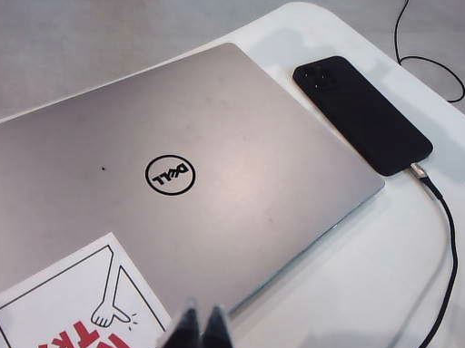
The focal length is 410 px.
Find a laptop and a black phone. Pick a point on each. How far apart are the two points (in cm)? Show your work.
Laptop: at (192, 158), depth ≈ 35.0 cm
Black phone: at (381, 134), depth ≈ 43.6 cm
Gap across the image ≈ 19.2 cm
Depth gap = 43.6 - 35.0 = 8.6 cm
Total distance = √(gap across the image² + depth gap²) = √(19.2² + 8.6²) = 21.0 cm
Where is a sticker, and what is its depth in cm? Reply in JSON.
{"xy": [86, 316], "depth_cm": 25.8}
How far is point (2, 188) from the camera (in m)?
0.297
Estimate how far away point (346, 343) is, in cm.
30.1
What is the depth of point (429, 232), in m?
0.380
